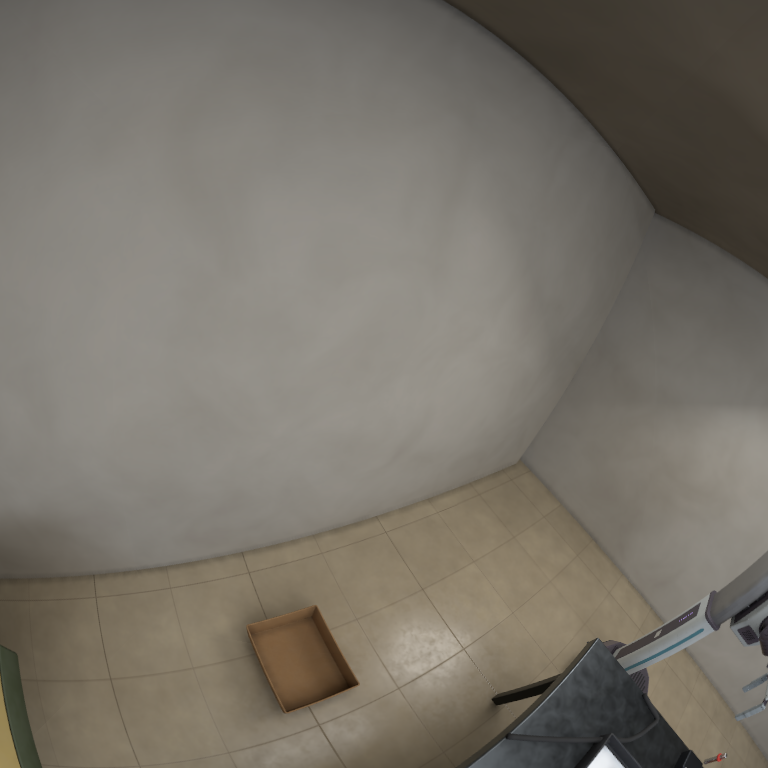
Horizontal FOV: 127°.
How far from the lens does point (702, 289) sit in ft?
4.653

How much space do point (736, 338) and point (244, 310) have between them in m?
2.477

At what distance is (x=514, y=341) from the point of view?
151.8cm

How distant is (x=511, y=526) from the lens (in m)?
2.116

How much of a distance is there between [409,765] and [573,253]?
2379 millimetres

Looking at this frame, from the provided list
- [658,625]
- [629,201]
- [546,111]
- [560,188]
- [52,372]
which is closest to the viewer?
[52,372]

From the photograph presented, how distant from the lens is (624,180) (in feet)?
3.962

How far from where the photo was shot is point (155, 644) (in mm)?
942

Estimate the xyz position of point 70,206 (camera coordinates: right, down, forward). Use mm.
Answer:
(-637, -360, 426)

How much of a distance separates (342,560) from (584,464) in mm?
1858

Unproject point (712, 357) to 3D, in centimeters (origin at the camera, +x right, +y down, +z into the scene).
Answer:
(199.1, -16.1, 141.6)

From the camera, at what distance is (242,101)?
1.619 ft

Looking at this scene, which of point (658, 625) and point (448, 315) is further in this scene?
point (658, 625)

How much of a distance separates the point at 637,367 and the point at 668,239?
891mm

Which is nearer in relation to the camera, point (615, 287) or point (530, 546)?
point (615, 287)

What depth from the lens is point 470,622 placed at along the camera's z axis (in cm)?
147.7

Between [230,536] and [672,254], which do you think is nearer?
[230,536]

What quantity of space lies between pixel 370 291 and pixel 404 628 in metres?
1.520

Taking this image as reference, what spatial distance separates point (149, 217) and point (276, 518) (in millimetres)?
1314

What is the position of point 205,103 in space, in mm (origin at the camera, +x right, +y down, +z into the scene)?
(-354, -556, 459)

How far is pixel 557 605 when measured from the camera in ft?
5.360

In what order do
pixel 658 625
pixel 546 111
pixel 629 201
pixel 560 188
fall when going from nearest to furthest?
1. pixel 546 111
2. pixel 560 188
3. pixel 629 201
4. pixel 658 625

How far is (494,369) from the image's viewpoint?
5.166 feet
